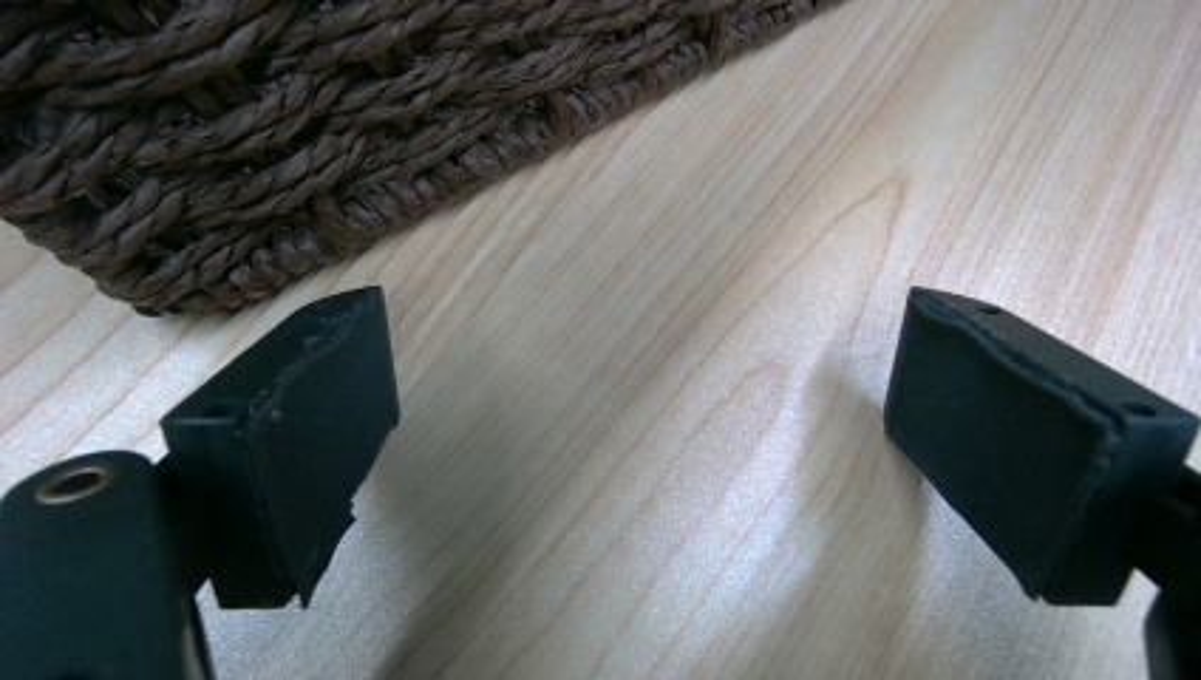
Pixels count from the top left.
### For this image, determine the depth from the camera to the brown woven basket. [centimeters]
About 8.2 cm.

